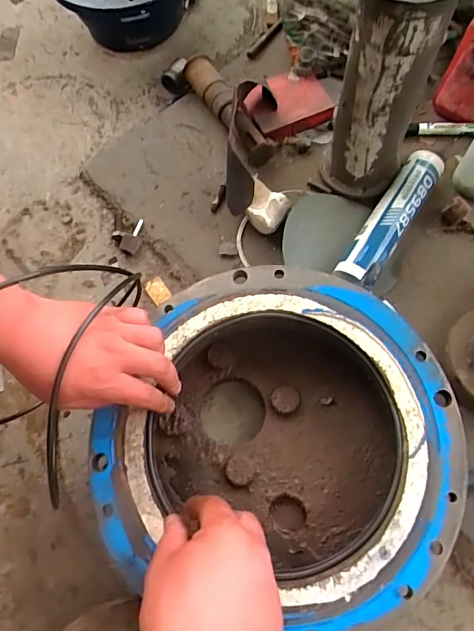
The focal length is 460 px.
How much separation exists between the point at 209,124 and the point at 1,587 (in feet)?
2.191

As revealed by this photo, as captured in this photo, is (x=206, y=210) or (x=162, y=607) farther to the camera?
(x=206, y=210)

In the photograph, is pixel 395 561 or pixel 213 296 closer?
pixel 395 561

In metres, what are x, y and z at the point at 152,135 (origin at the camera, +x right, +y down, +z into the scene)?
(-0.134, -0.287, 0.712)

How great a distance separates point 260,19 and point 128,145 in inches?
13.73

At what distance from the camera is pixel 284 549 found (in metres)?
0.490

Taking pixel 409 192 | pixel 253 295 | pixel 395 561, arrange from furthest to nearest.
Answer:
pixel 409 192 → pixel 253 295 → pixel 395 561

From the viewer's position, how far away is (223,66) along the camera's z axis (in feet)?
2.490

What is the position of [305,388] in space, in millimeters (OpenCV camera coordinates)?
(80, 84, 550)

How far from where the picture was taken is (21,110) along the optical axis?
0.752m

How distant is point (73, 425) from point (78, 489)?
7.4 cm

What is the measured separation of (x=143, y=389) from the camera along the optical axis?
1.420ft

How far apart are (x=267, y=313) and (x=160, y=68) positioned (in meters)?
0.515

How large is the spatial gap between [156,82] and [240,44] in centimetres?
16.4

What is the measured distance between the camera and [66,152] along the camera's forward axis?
72.3 cm

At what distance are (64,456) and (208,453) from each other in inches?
7.15

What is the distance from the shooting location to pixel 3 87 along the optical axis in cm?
77.0

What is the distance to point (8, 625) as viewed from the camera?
1.677ft

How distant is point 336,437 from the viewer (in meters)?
0.527

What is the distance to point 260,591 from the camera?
12.85 inches

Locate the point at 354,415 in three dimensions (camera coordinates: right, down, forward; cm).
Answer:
(13.3, 11.3, 53.5)

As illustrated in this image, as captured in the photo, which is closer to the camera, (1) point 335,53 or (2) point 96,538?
(2) point 96,538

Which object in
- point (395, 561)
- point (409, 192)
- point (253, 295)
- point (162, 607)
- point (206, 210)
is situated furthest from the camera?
point (206, 210)
